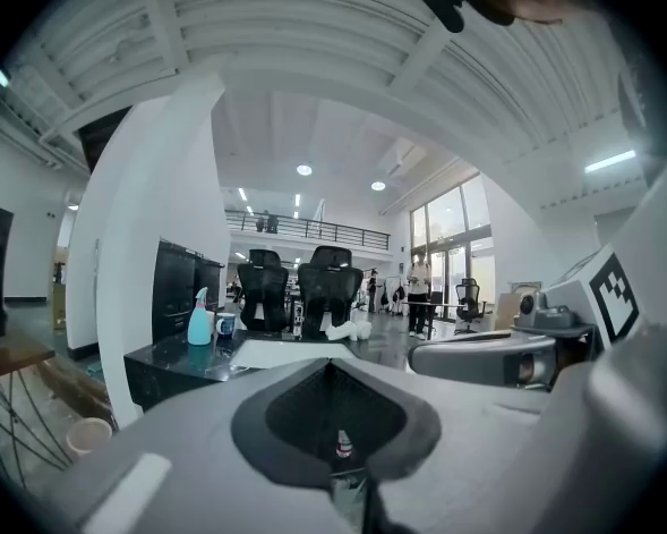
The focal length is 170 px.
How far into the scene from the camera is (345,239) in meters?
6.656

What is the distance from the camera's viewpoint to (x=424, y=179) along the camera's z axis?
500.8 cm

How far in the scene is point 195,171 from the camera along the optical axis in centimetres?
188.9

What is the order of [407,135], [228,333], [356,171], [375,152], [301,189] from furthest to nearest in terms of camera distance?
[301,189] → [356,171] → [375,152] → [407,135] → [228,333]

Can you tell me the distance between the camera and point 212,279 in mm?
1821

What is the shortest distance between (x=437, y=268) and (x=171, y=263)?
6.257 metres

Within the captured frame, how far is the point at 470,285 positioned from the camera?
284.0 cm

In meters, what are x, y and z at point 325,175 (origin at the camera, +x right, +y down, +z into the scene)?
(-0.285, -3.487, 6.064)

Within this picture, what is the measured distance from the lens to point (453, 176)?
172.18 inches

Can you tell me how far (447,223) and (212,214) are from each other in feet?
20.789

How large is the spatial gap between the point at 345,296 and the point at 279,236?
16.774 feet

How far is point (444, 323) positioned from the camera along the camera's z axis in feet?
14.105

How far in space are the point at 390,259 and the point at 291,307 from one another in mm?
5638

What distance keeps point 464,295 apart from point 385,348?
10.650 ft

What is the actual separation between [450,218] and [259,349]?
20.040ft

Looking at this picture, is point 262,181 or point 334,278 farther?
point 262,181

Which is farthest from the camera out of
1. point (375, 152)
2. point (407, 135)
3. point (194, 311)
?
point (375, 152)

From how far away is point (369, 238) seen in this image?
6732 millimetres

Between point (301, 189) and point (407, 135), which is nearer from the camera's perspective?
point (407, 135)

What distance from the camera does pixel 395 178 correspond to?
5780 millimetres

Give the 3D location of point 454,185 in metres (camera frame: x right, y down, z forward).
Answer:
(3.787, -2.572, 4.470)

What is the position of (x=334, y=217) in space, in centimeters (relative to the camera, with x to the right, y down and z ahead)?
(5.1, -201.2, 675.1)

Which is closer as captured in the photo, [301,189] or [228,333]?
[228,333]
